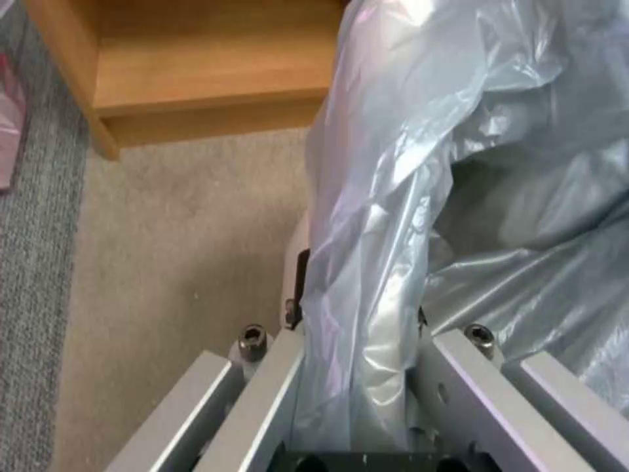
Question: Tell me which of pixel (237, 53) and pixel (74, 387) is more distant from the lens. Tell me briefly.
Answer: Of pixel (237, 53) and pixel (74, 387), the camera is farther from pixel (237, 53).

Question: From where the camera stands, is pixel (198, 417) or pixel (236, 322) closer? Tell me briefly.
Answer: Out of pixel (198, 417) and pixel (236, 322), closest to the camera is pixel (198, 417).

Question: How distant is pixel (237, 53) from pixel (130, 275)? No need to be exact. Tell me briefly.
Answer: In the real scene, pixel (130, 275) and pixel (237, 53) are separated by 10 inches, point to point.

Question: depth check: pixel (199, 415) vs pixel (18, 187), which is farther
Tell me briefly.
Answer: Of the two, pixel (199, 415) and pixel (18, 187), the farther is pixel (18, 187).

